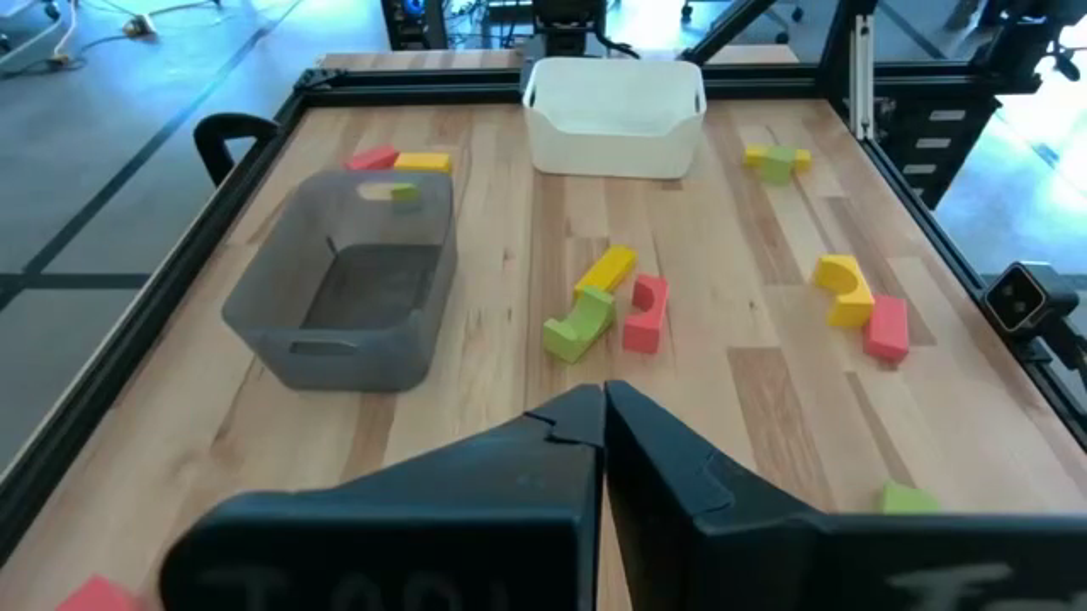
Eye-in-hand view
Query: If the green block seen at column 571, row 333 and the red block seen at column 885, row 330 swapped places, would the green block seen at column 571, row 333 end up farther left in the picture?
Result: No
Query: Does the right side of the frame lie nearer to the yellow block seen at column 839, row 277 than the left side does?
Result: Yes
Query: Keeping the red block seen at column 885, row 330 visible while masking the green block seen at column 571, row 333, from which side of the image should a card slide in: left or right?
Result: Left
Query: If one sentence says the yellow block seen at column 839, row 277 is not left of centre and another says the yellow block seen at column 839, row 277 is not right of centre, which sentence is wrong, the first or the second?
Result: The second
